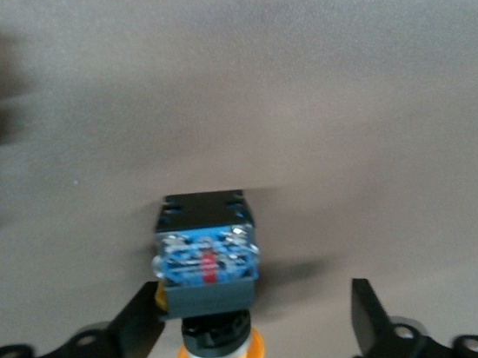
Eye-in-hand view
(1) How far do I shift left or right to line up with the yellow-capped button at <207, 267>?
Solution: Left by 0.016 m.
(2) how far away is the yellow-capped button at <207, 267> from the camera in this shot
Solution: 0.121 m.
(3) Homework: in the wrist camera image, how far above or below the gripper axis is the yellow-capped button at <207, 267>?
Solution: Up by 0.028 m.
